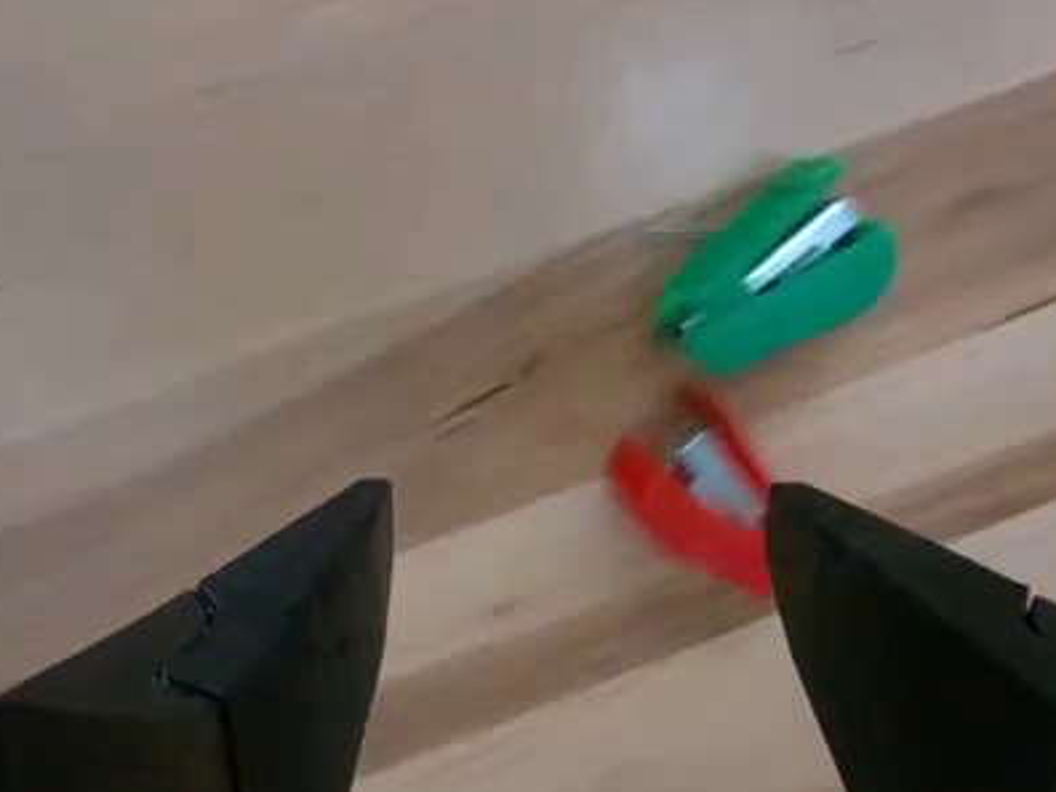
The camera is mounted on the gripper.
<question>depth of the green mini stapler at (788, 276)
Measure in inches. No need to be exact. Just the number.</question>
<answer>6</answer>
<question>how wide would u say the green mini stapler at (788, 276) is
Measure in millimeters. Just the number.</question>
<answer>24</answer>
